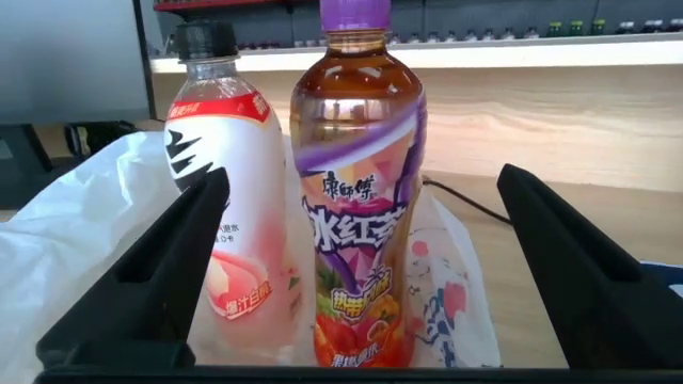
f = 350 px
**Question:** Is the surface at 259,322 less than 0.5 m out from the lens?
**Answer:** Yes.

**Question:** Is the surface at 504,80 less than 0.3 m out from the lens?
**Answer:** No.

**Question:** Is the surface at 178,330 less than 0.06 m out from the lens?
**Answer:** No.

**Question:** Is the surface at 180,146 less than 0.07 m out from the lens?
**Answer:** No.

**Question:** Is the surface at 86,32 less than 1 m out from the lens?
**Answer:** Yes.

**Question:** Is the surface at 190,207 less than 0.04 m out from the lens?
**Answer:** No.

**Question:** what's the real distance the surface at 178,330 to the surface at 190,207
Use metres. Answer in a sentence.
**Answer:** They're about 0.033 m apart.

